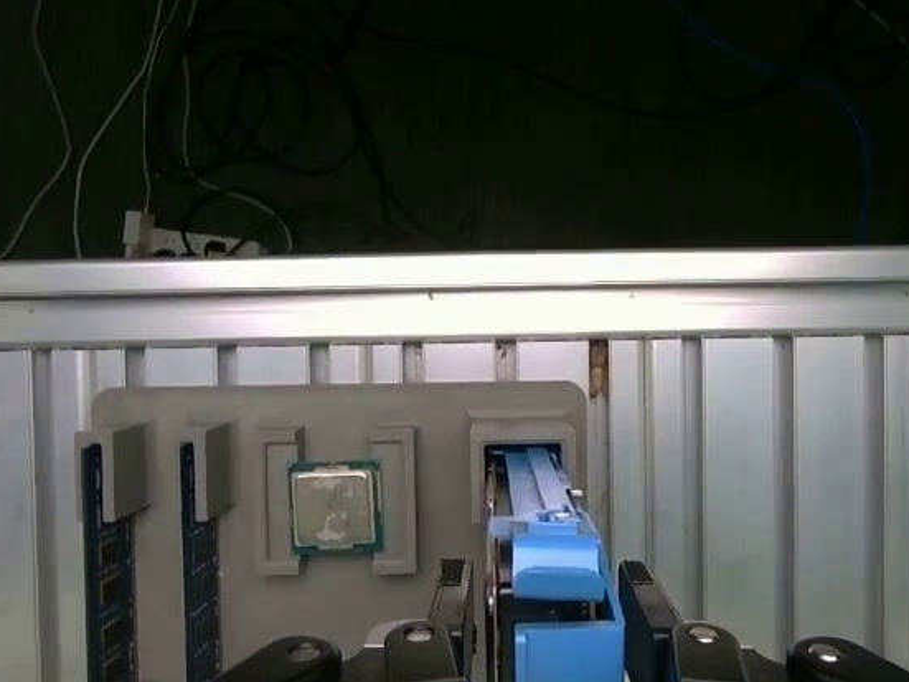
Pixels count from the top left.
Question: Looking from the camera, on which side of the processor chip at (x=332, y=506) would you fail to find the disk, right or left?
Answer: left

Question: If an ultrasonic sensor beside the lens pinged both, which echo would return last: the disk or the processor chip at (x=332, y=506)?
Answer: the processor chip

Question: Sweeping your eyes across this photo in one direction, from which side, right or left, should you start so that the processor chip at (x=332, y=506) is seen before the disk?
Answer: left

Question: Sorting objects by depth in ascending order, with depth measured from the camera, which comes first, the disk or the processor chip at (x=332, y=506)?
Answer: the disk

